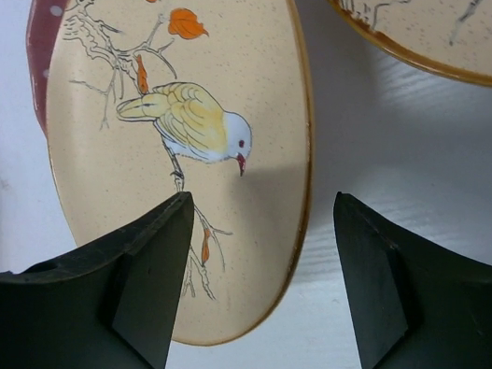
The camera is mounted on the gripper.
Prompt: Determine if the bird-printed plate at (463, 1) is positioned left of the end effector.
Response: no

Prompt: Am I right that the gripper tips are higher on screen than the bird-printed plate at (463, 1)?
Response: No.

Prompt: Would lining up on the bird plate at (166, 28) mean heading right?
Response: no

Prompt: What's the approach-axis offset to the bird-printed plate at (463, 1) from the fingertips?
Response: Still 3.6 cm.

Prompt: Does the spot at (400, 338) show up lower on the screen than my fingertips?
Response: Yes.

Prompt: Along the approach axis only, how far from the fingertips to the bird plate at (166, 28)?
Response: Approximately 8.2 cm.

